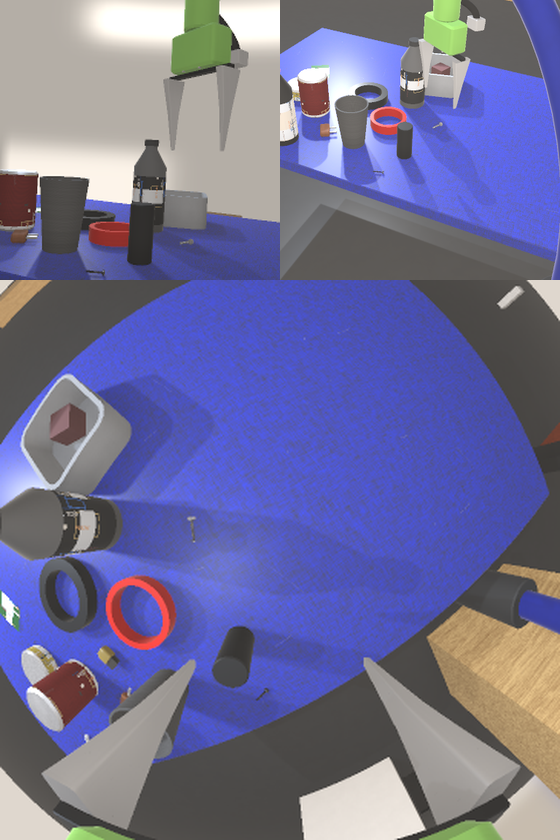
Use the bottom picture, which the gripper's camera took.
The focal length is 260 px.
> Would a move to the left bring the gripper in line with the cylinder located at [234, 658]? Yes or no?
yes
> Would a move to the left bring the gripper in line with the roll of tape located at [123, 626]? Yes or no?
yes
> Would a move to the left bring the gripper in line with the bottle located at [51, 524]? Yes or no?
yes
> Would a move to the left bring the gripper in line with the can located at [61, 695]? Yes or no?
yes
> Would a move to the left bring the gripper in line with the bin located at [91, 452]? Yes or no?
yes
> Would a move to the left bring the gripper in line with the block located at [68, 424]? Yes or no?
yes
